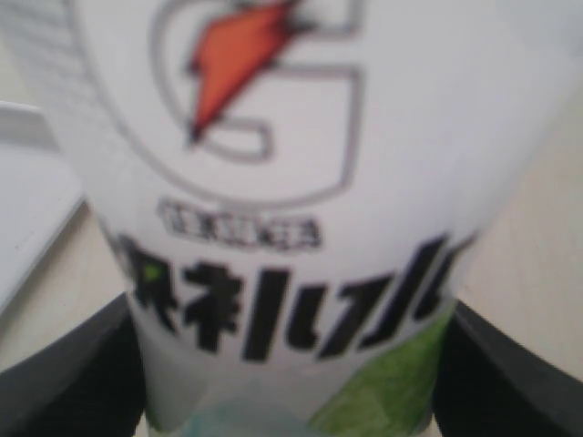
<question>From where this photo was taken, how far away is the surface at 569,201 (cm)? Tell me briefly.</question>
<answer>Its depth is about 19.6cm.</answer>
<question>Checking: how far is the surface at 538,191 from the surface at 518,269 (cm)? Tell me briefly.</question>
<answer>Somewhere around 4.8cm.</answer>
<question>Tell me the distance from the viewpoint to the surface at 66,419. In cm, please. Tell me briefly.</question>
<answer>The surface at 66,419 sits about 6.5cm away.</answer>
<question>Measure the straight-line distance from the surface at 21,121 to the surface at 492,371. In cm, please. Tell me briefly.</question>
<answer>My estimate is 23.2cm.</answer>
